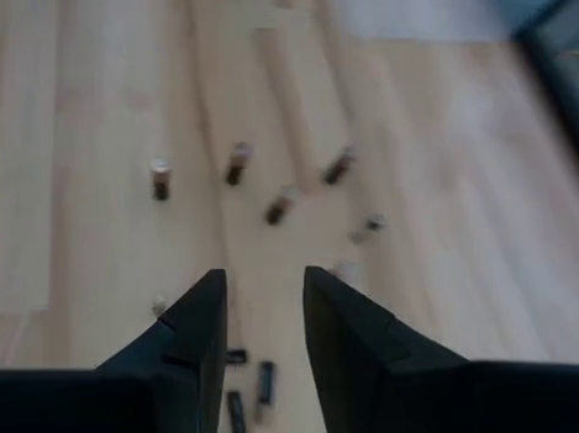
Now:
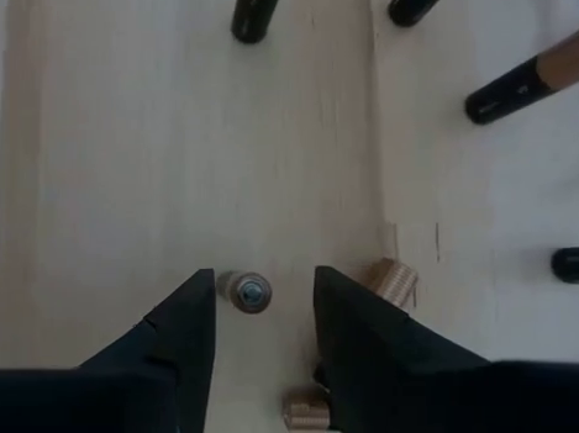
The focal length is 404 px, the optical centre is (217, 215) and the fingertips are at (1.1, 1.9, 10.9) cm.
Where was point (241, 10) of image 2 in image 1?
[156, 188]
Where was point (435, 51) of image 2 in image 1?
[249, 194]
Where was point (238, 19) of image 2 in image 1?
[155, 191]
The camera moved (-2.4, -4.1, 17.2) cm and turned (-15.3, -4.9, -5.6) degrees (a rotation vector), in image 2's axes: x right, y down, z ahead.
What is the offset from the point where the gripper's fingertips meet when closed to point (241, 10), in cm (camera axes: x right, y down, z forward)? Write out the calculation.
Match in image 1: (156, 188)
Lens distortion: small
Without the rotation = (156, 188) rotated by (15.3, 4.9, 5.6) degrees = (197, 71)
Shift in y = 71 − 10 = 61 px
Pixels from centre = 71 − 215 = -144 px
Depth = (focal length × move down − pixels from centre × move ahead) ÷ shift = (404 × (-4.1) − (-144) × 17.2) ÷ 61 = (-1656.4 − (-2476.8)) ÷ 61 = 820.4 ÷ 61 = 13.4 cm
Right of the camera = (x − centre x) × depth ÷ focal length = (241 − 217) × 13.4 ÷ 404 = 0.8 cm
Down from the camera = (y − centre y) × depth ÷ focal length = (10 − 215) × 13.4 ÷ 404 = -6.8 cm
Offset = (right, down, depth) − fingertips = (0.8, -6.8, 13.4) − (1.1, 1.9, 10.9) = (-0.3, -8.7, 2.5) cm
Would closing now pinch that exact spot? no
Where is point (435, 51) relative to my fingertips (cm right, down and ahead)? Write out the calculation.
Match in image 1: (249, 194)
Lens distortion: small
Without the rotation = (249, 194) rotated by (15.3, 4.9, 5.6) degrees = (294, 86)
Shift in x = 294 − 435 = -141 px
Pixels from centre = 294 − 217 = 77 px
Depth = (focal length × move right − pixels from centre × move ahead) ÷ shift = (404 × (-2.4) − 77 × 17.2) ÷ (-141) = (-969.6 − 1324.4) ÷ (-141) = -2294 ÷ (-141) = 16.3 cm
Right of the camera = (x − centre x) × depth ÷ focal length = (435 − 217) × 16.3 ÷ 404 = 8.8 cm
Down from the camera = (y − centre y) × depth ÷ focal length = (51 − 215) × 16.3 ÷ 404 = -6.6 cm
Offset = (right, down, depth) − fingertips = (8.8, -6.6, 16.3) − (1.1, 1.9, 10.9) = (7.7, -8.5, 5.4) cm
Would closing now pinch that exact spot? no
